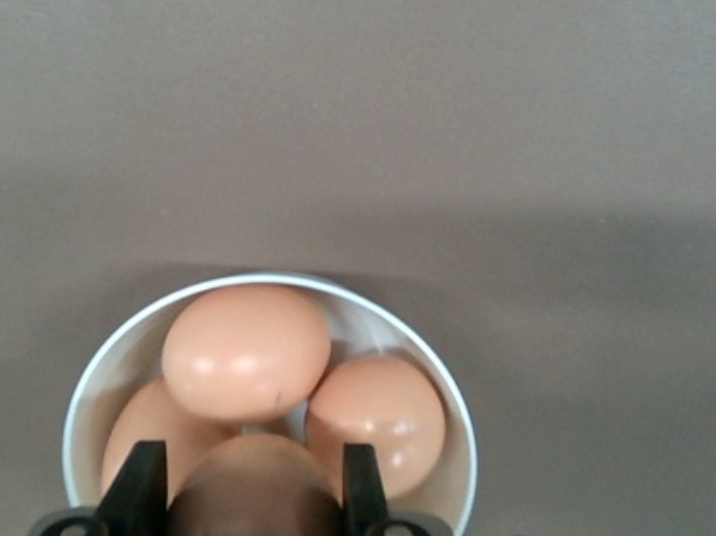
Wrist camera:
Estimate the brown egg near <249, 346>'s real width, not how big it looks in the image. I'd estimate 1.9 inches.
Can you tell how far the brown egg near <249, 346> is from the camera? Around 7.2 inches.
